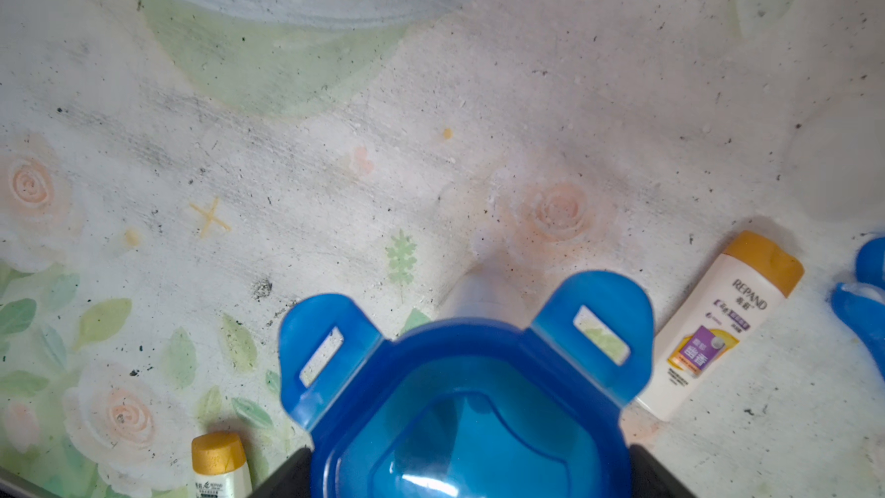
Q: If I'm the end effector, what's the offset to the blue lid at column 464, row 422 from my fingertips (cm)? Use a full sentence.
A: In the end effector's own frame, reaching the blue lid at column 464, row 422 takes a move of 0.1 cm to the left, 1.8 cm up and 0.3 cm back.
